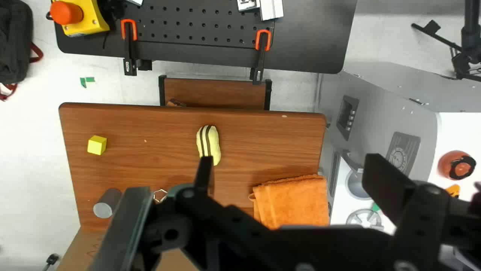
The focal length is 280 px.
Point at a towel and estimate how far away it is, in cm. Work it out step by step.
Location: (293, 201)
Opposite edges: (253, 205), (327, 199)
Span in pixels = √((327 - 253)² + (205 - 199)²) = 74 px
Physical span ≈ 18.2 cm
Distance from the camera = focal length · physical span / span in pixels = 280 · 18.2 / 74 = 68.9 cm
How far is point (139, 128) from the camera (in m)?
0.637
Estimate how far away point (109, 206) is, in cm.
66.7
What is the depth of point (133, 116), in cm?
62.6
